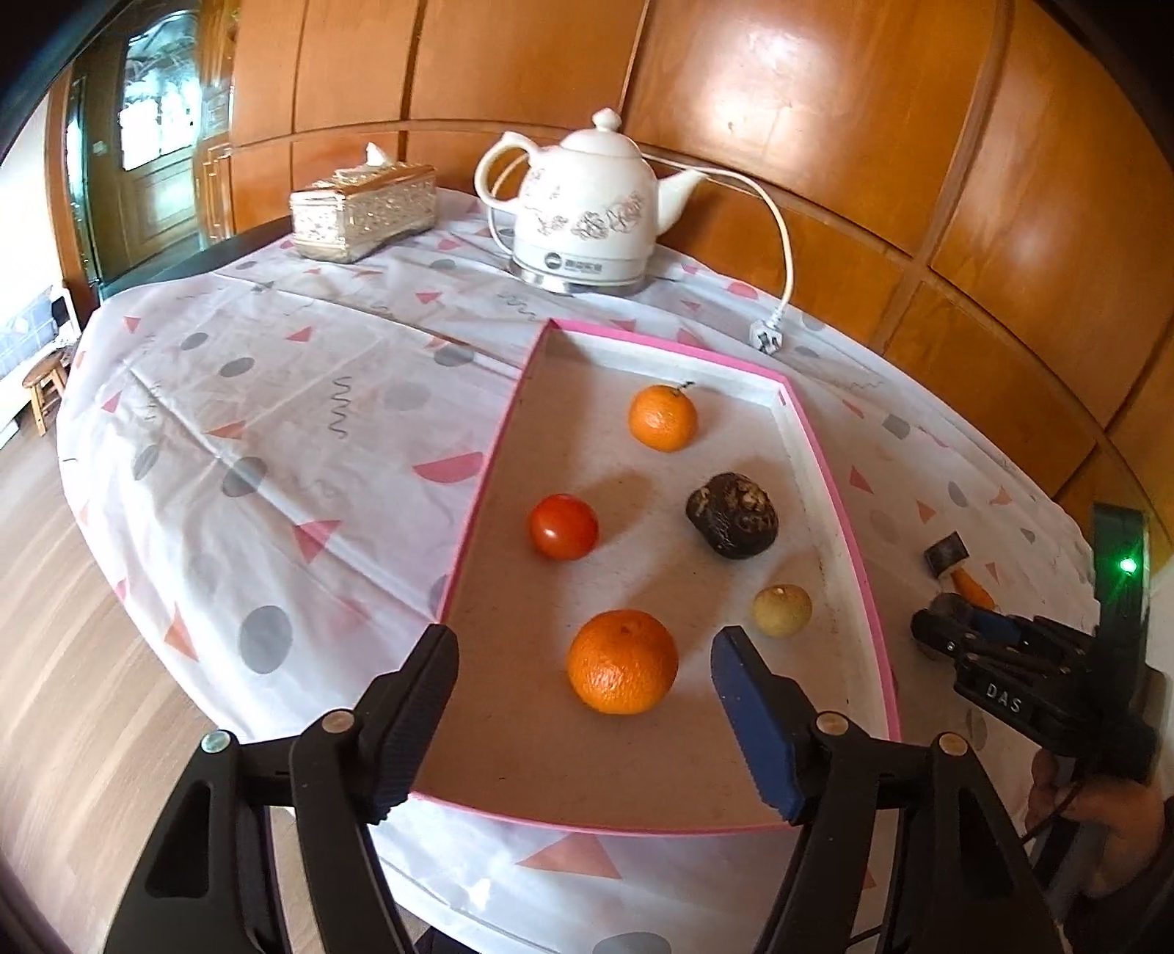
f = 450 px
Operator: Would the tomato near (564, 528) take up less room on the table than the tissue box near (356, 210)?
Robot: Yes
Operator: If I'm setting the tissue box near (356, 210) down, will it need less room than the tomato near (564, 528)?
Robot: No
